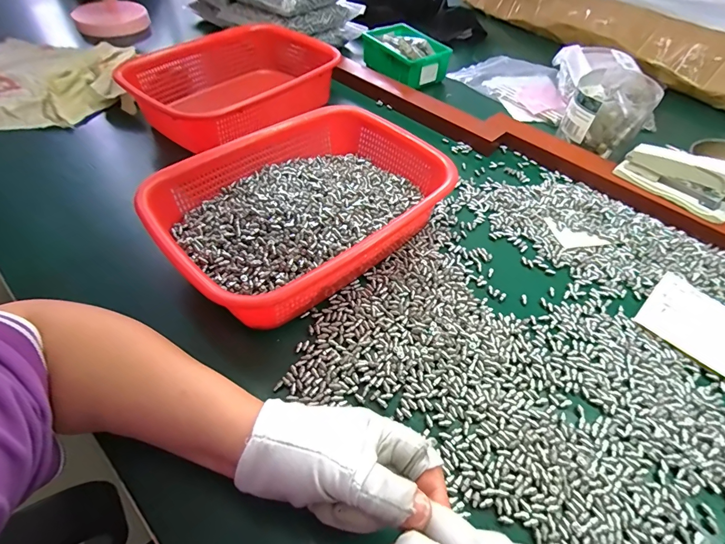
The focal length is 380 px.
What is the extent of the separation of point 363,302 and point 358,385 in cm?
8.3

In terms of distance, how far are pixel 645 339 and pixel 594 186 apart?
0.229 metres

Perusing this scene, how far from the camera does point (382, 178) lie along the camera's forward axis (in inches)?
18.07

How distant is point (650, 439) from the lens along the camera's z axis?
296 mm

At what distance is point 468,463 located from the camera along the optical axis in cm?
28.0

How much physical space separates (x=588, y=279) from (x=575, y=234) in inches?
2.55

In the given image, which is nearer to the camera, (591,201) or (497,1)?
(591,201)

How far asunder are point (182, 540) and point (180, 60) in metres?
0.610

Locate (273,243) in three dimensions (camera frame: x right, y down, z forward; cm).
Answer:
(-8.4, -2.7, 35.8)

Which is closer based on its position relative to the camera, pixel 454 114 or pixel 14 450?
pixel 14 450

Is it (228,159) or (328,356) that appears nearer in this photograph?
(328,356)

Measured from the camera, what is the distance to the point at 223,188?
1.369 ft

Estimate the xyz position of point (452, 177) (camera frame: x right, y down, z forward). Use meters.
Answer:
(0.092, -0.097, 0.388)

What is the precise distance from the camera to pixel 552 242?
43.3 cm

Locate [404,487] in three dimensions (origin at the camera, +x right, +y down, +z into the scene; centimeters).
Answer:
(2.2, 11.1, 19.5)

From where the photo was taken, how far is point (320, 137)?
0.472 m

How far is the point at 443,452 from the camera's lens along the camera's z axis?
28.3cm

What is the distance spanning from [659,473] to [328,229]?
1.095ft

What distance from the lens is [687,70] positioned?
2.151ft

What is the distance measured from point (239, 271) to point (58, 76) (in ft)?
1.633

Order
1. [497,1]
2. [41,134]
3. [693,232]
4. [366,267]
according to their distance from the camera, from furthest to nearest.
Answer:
[497,1]
[41,134]
[693,232]
[366,267]

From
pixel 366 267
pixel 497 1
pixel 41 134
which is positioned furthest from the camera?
pixel 497 1

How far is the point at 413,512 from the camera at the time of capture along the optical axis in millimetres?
186
